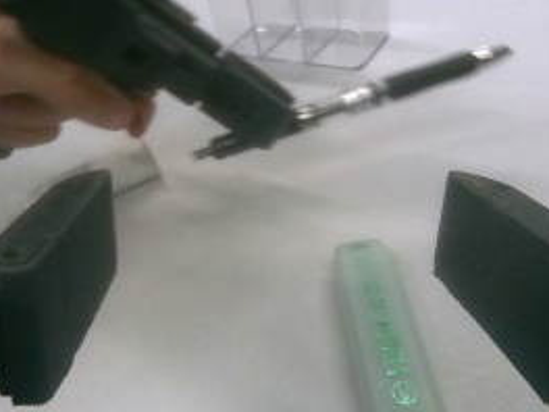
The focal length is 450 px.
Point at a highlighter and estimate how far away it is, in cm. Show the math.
Pixel: (383, 329)
Opposite edges: (346, 345), (415, 321)
Size in pixels = √((415 − 346)² + (345 − 321)²) = 73 px
True size ≈ 2.5 cm
Distance from the camera = focal length × true size / size in pixels = 450 × 2.5 / 73 = 15.4 cm
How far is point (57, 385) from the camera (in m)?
0.07
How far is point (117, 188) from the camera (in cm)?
26.7
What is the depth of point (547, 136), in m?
0.23
